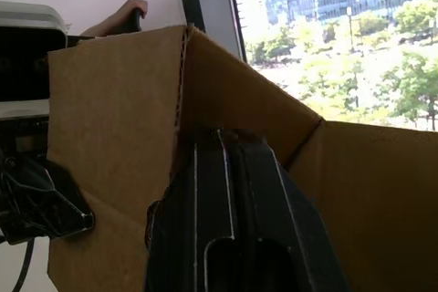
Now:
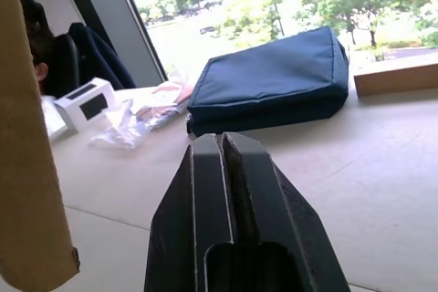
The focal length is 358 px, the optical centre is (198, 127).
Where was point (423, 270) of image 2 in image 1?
out of view
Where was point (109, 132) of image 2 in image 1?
hidden
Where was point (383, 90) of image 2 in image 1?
out of view
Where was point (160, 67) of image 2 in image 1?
hidden
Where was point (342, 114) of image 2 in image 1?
out of view
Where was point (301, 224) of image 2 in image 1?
on the gripper
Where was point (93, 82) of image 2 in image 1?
hidden
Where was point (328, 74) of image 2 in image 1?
out of view
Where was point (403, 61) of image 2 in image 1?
out of view
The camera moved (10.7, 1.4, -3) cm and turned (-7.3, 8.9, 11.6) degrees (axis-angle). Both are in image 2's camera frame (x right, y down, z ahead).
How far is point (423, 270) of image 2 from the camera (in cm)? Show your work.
In image 1: out of view, so can't triangulate
Depth by eye ~ 23.1 cm
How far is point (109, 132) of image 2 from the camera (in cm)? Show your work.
In image 1: hidden, so can't triangulate
Depth by eye ~ 67.4 cm
